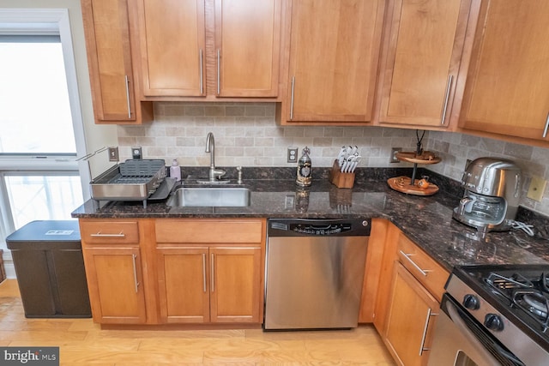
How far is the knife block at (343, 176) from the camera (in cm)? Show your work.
Edges: (337, 160), (337, 187)
Physical span: about 19.9 cm
Apparent span = 187 - 160 = 27 px
Focal length: about 300 px
Distance from the camera = focal length * physical span / apparent span = 300 * 19.9 / 27 = 221.1 cm
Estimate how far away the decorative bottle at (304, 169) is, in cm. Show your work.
Edges: (306, 146), (303, 187)
Physical span: about 29.5 cm
Apparent span = sqrt((306 - 303)^2 + (187 - 146)^2) = 41 px
Distance from the camera = focal length * physical span / apparent span = 300 * 29.5 / 41 = 215.9 cm
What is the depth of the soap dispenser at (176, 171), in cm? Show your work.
Edges: (175, 158), (176, 181)
Physical span: about 16.6 cm
Apparent span = sqrt((176 - 175)^2 + (181 - 158)^2) = 23 px
Distance from the camera = focal length * physical span / apparent span = 300 * 16.6 / 23 = 216.5 cm
